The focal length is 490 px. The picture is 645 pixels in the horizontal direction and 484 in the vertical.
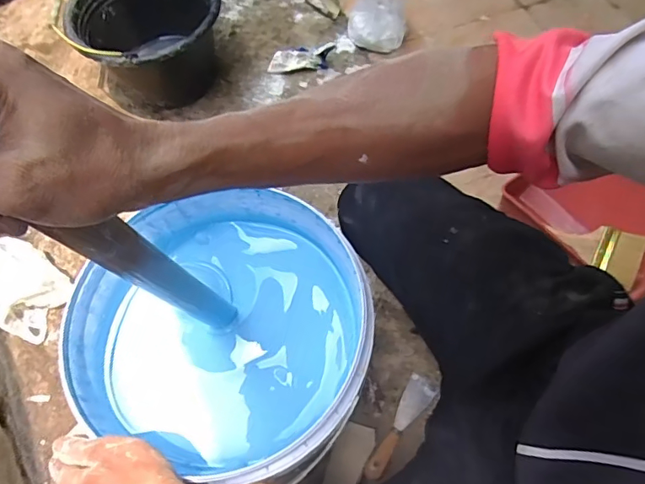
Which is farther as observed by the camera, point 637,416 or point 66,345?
point 66,345

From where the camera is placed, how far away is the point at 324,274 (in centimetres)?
59.9

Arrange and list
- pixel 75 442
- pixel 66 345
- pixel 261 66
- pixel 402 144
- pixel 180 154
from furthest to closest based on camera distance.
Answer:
pixel 261 66 > pixel 66 345 > pixel 75 442 > pixel 402 144 > pixel 180 154

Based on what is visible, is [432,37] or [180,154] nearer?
[180,154]

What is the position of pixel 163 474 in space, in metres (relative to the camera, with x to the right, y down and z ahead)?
(-0.130, 0.190, 0.406)

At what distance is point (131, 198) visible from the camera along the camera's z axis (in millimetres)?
243

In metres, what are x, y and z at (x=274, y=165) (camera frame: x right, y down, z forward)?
(-0.028, -0.044, 0.285)

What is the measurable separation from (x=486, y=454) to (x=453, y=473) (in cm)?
4.0

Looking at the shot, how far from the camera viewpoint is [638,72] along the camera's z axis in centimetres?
25.4

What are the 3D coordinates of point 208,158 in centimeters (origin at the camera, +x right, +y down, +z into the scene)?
(-5.9, -4.3, 25.6)

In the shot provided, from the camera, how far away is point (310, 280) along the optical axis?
0.602 metres

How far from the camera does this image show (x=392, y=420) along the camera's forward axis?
30.79 inches

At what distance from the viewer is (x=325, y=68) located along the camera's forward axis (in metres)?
1.108

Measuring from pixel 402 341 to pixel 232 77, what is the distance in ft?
2.343

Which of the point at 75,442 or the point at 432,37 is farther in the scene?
the point at 432,37

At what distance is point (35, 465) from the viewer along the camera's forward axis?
78.3cm

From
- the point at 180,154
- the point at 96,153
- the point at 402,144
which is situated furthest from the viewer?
the point at 402,144

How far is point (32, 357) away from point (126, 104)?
1.872 feet

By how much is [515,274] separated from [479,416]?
0.525ft

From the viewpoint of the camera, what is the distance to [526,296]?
1.763ft

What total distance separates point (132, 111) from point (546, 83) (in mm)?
1033

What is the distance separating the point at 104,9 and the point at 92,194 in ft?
3.409

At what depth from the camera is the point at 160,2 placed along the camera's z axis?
1089mm
